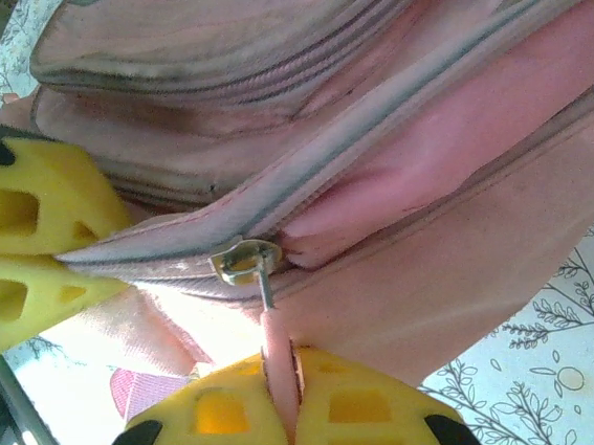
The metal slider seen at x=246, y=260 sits 0.083 meters from the camera.
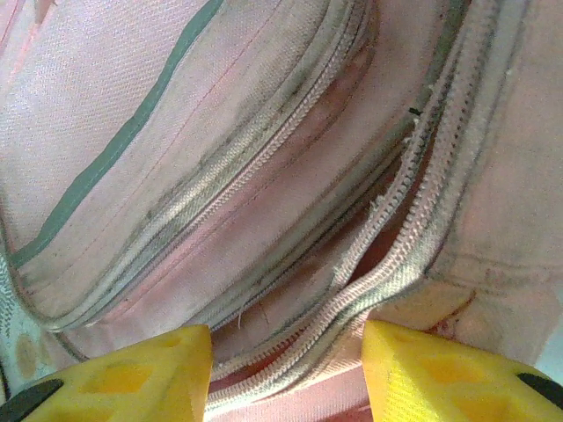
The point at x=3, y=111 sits 0.183 meters from the camera.
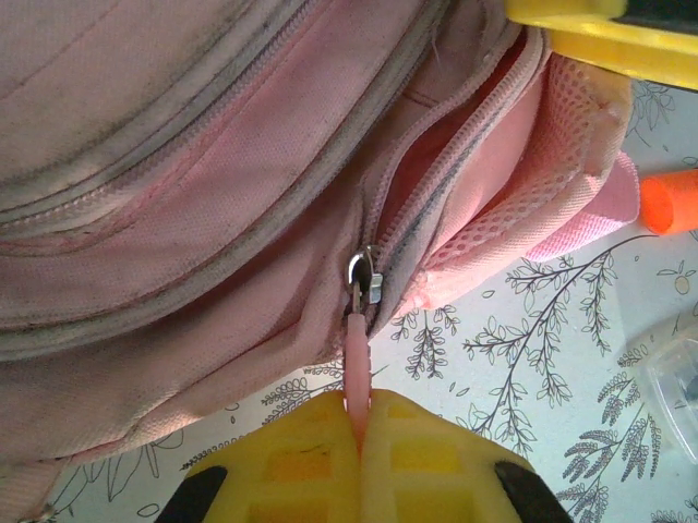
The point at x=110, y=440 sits 0.104 meters from the camera.
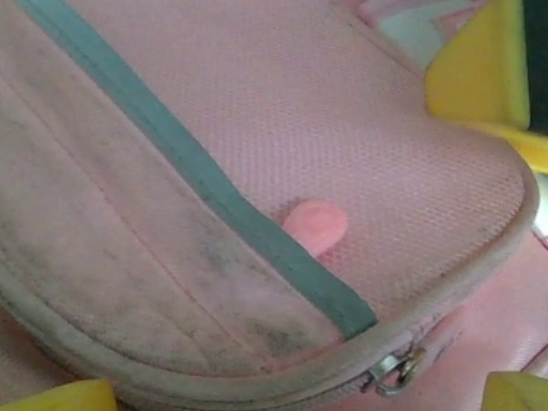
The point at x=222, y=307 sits 0.119 meters from the camera.
